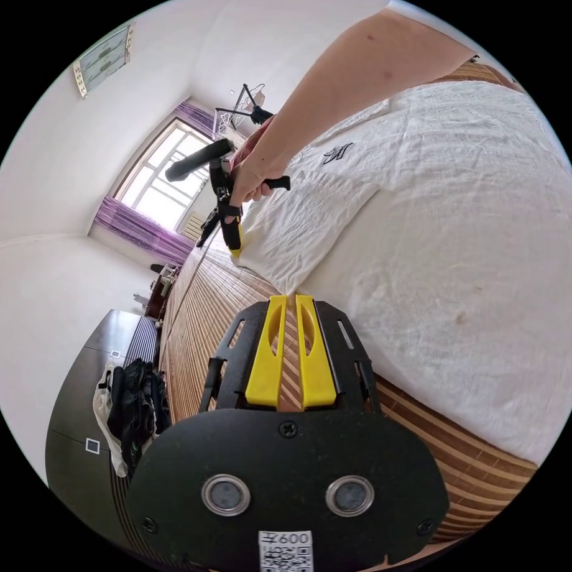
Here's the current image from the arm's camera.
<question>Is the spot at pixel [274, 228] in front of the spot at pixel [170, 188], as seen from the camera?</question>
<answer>Yes</answer>
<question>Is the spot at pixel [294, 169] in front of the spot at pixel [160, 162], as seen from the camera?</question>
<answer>Yes</answer>
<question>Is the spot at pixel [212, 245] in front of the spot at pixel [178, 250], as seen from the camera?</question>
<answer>Yes</answer>
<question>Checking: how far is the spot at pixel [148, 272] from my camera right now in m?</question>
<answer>3.46 m</answer>
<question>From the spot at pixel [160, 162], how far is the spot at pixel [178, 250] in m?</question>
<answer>2.60 m</answer>
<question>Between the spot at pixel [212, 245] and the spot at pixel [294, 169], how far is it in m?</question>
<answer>0.52 m</answer>
